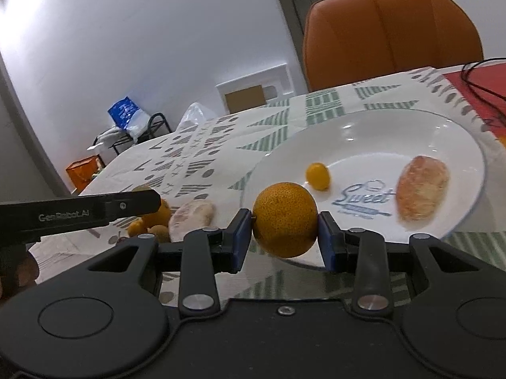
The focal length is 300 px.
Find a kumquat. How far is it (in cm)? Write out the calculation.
Position in the image: (318, 176)
Edges: (318, 162), (318, 191)
Size in pixels = 191 - 162 = 29 px
Physical size ≈ 2.7 cm
Distance = focal length · physical size / size in pixels = 300 · 2.7 / 29 = 27.9 cm
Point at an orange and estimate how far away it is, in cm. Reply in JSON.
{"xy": [285, 219], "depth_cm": 12.7}
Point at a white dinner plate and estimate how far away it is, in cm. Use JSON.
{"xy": [418, 129], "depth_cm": 27.8}
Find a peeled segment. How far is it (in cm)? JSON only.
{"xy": [422, 187], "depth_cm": 21.7}
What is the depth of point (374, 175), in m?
0.276
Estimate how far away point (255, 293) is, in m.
0.203
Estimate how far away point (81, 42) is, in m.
1.744
